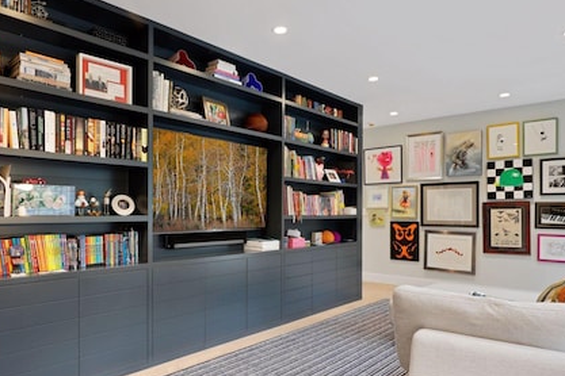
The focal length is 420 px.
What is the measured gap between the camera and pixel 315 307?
4.59 metres

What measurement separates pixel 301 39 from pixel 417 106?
2843 mm

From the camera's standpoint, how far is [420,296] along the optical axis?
1.94 m

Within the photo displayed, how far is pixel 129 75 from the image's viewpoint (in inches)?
117

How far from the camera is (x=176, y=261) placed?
312cm

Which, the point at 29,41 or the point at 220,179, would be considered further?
the point at 220,179

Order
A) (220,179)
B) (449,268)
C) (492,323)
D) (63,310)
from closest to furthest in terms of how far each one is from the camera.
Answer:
(492,323), (63,310), (220,179), (449,268)

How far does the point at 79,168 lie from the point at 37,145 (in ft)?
1.27

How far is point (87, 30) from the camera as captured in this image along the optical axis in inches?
116

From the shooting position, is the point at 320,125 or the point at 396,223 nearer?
the point at 320,125

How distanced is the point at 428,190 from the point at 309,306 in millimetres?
3049

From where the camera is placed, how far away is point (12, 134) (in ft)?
7.75

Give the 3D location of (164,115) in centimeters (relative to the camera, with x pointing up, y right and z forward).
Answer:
(54, -90, 313)

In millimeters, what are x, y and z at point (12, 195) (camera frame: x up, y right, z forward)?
(-45, -1641, 2399)

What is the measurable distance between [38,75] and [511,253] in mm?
5894

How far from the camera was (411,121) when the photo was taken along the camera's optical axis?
675cm

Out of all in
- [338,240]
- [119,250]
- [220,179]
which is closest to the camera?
[119,250]

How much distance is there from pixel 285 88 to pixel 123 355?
306 centimetres

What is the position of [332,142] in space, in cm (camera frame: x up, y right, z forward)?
(53, 58, 511)

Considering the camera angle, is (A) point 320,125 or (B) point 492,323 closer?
(B) point 492,323

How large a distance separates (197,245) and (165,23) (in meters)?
1.76

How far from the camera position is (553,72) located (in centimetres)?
456

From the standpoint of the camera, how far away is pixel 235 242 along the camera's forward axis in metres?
3.87
